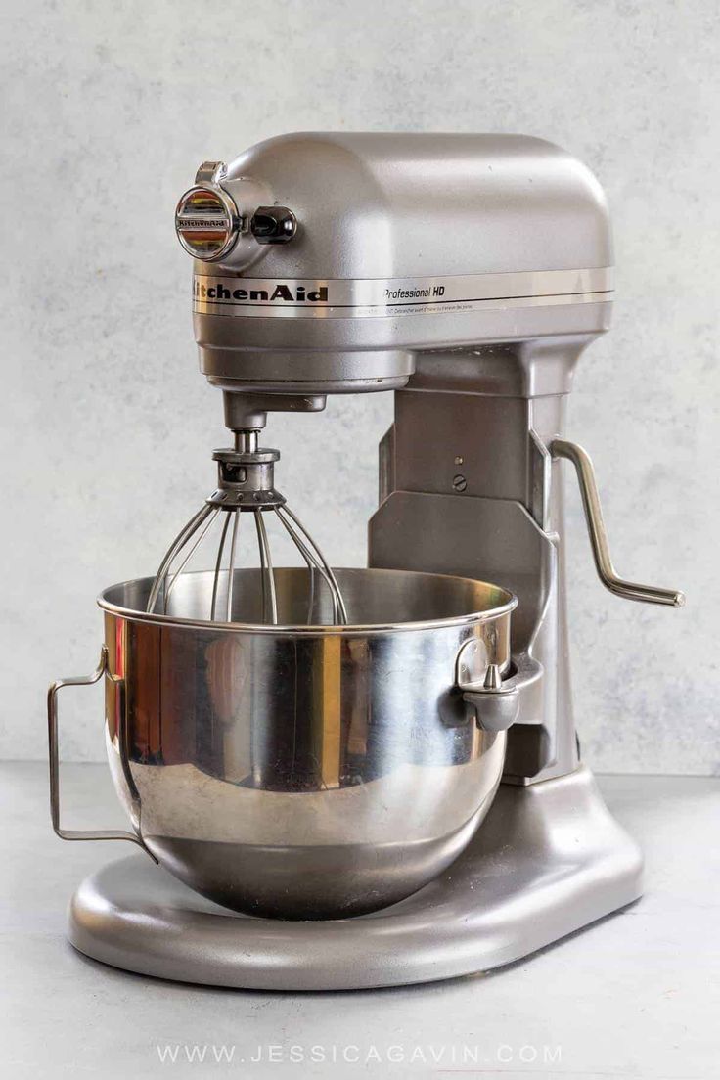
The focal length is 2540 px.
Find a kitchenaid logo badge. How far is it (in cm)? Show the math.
Position in the image: (257, 293)
Opposite edges: (194, 291), (327, 296)
Span in the image = sqrt((327 - 194)^2 + (296 - 291)^2) = 133 px
Physical span ≈ 6.6 cm
Depth = focal length * physical span / span in the image = 2540 * 6.6 / 133 = 126.0 cm
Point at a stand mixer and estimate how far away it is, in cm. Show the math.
Position in the image: (385, 665)
Opposite edges: (314, 983), (437, 134)
Span in the image = sqrt((437 - 314)^2 + (983 - 134)^2) = 858 px
Physical span ≈ 43.6 cm
Depth = focal length * physical span / span in the image = 2540 * 43.6 / 858 = 129.1 cm
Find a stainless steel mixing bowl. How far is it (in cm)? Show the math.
Position in the image: (302, 738)
Opposite edges: (108, 747), (503, 731)
Span in the image = sqrt((503 - 108)^2 + (747 - 731)^2) = 395 px
Physical span ≈ 19.6 cm
Depth = focal length * physical span / span in the image = 2540 * 19.6 / 395 = 126.0 cm
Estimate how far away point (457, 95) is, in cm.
177.0
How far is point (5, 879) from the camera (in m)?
1.467
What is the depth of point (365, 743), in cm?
124.9
